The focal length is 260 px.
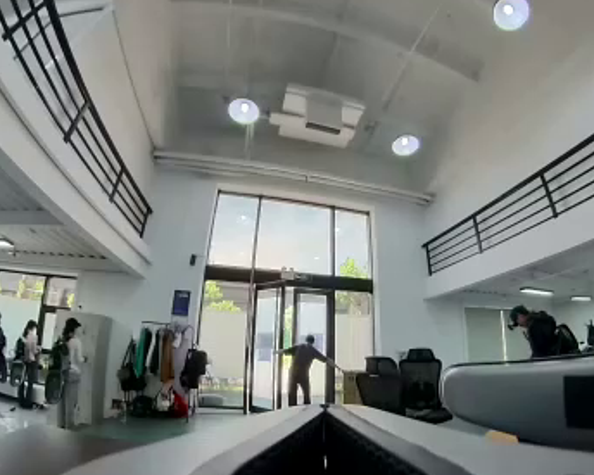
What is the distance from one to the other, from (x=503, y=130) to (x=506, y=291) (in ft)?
11.396

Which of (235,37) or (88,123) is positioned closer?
(88,123)

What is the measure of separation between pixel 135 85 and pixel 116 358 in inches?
174.65

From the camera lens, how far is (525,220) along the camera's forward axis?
10.711ft

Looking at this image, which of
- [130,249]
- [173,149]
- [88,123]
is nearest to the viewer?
[88,123]

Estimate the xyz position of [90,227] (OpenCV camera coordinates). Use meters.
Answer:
(-2.470, -0.193, 2.777)

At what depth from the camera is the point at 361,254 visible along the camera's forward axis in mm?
5674

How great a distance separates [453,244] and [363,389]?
13.369ft

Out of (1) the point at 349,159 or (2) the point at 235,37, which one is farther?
(1) the point at 349,159

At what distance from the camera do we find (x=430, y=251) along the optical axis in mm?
5533

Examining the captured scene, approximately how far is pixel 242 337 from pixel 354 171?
168.06 inches

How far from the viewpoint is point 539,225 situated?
300.3cm

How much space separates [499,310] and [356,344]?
4086 millimetres

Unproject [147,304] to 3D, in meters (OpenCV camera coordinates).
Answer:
(-2.627, 1.110, 4.209)

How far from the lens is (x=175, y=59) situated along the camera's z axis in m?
4.200

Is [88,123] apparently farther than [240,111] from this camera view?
No

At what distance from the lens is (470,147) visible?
4509 millimetres

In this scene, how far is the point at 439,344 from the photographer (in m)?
4.910

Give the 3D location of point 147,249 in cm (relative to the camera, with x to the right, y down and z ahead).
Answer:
(-258.2, 15.5, 428.7)

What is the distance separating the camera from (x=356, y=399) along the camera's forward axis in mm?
3784

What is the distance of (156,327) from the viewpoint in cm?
396.7

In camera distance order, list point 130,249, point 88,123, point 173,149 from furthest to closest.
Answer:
1. point 173,149
2. point 130,249
3. point 88,123

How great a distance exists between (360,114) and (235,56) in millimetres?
2395
